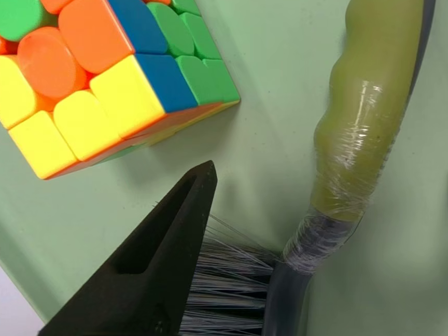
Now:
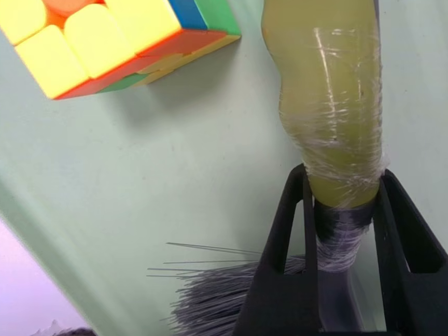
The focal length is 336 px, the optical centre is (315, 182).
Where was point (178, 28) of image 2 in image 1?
[161, 112]
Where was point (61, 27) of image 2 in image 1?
[50, 112]
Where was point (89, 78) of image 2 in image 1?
[77, 160]
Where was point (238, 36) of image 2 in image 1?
[237, 101]
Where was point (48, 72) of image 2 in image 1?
[39, 155]
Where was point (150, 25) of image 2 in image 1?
[133, 110]
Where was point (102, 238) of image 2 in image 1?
hidden
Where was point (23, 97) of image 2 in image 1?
hidden
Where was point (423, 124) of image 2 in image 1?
[434, 187]
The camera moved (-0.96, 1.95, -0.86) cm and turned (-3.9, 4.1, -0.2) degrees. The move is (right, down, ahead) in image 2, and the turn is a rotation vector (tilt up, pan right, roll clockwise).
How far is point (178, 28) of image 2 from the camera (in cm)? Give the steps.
Same point in image 1: (161, 112)
Lens distortion: small
Corrected for the turn = (161, 112) rotated by (3.9, -4.1, 0.2) degrees = (128, 84)
Parallax in y = 84 − 28 = 56 px
Pixels from centre = 84 − 182 = -98 px
Depth = (focal length × move down − pixels from centre × move ahead) ÷ parallax = (336 × 1.95 − (-98) × (-0.86)) ÷ 56 = (655.2 − 84.28) ÷ 56 = 570.92 ÷ 56 = 10.2 cm
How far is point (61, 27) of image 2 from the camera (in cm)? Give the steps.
Same point in image 1: (50, 112)
Lens distortion: small
Corrected for the turn = (50, 112) rotated by (3.9, -4.1, 0.2) degrees = (4, 81)
Parallax in x = 4 − 61 = -57 px
Pixels from centre = 4 − 315 = -311 px
Depth = (focal length × move right − pixels from centre × move ahead) ÷ parallax = (336 × (-0.96) − (-311) × (-0.86)) ÷ (-57) = (-322.56 − 267.46) ÷ (-57) = -590.02 ÷ (-57) = 10.4 cm
